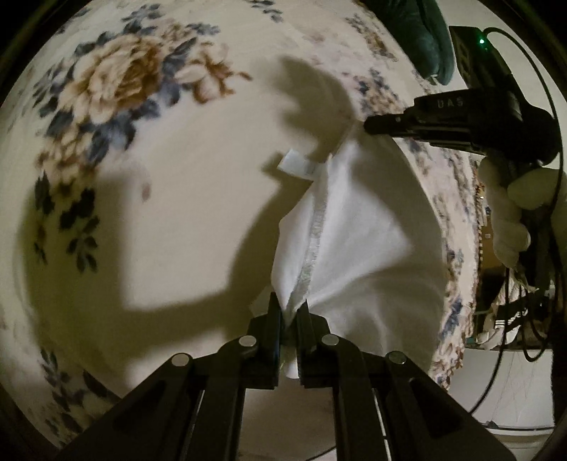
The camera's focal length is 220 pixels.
The surface at (168, 74) is at a depth of 10.9 cm.
The surface at (183, 332) is at a depth of 10.8 cm.
The surface at (167, 280) is at a depth of 10.7 cm.
The surface at (201, 294) is at a depth of 11.7 cm.
